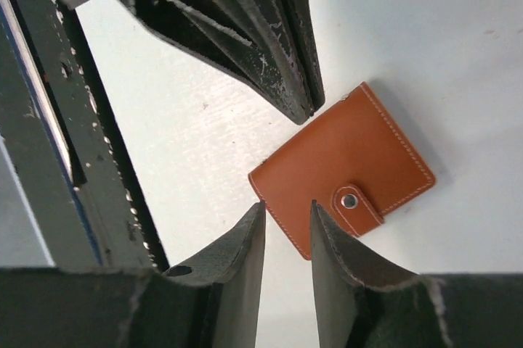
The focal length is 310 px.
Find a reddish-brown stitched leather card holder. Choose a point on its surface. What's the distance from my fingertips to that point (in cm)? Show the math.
Where the fingertips would meet: pixel (286, 209), depth ~ 14.9 cm
Reddish-brown stitched leather card holder: pixel (348, 164), depth ~ 20.3 cm
Ahead = object depth - fingertip depth = 20.3 - 14.9 = 5.4 cm
Right of the fingertips ~ 3.9 cm
Down from the fingertips ~ -2.3 cm
Total distance = sqrt(ahead**2 + right**2 + down**2) = sqrt(5.4**2 + 3.9**2 + (-2.3)**2) = 7.0 cm
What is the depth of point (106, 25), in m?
0.257
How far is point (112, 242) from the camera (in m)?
0.293
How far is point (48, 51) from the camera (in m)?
0.274
